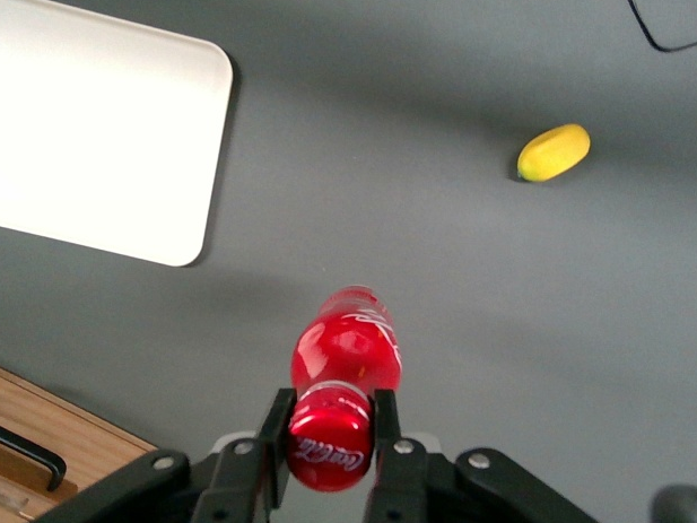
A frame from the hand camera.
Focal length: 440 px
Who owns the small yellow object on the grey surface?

I can't tell who owns it from the photo.

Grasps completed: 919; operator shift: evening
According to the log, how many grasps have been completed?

919 grasps

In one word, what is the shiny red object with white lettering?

Bottle

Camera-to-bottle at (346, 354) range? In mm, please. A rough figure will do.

171

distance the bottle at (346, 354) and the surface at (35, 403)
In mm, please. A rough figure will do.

560

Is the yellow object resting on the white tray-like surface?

No, the yellow object is on the grey surface, away from the white one.

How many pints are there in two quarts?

There are four pints in two quarts.

